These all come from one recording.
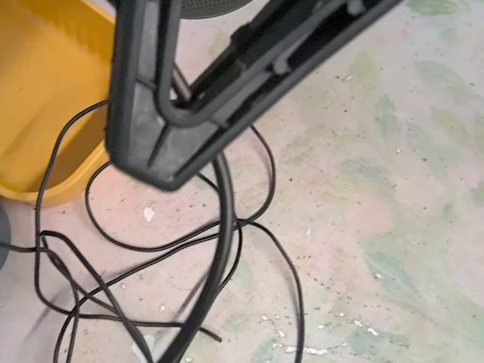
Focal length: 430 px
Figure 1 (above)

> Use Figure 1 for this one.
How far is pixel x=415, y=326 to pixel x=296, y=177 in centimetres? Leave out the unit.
14.2
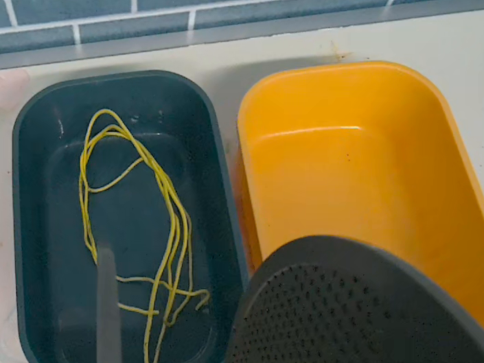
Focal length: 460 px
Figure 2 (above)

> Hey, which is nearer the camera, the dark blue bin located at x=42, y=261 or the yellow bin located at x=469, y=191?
dark blue bin
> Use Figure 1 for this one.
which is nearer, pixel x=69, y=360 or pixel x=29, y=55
pixel x=69, y=360
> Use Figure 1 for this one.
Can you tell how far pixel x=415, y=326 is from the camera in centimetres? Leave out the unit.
38.3
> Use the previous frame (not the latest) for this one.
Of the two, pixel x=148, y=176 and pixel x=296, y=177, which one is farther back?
pixel x=296, y=177
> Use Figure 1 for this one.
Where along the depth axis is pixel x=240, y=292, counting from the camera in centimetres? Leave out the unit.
36.6
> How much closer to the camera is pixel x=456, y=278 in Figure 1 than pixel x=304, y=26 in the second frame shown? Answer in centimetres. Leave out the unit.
16.8
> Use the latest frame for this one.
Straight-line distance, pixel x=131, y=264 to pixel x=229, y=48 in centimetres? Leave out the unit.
24.6
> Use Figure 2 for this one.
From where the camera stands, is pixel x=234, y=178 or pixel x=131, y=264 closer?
pixel x=131, y=264
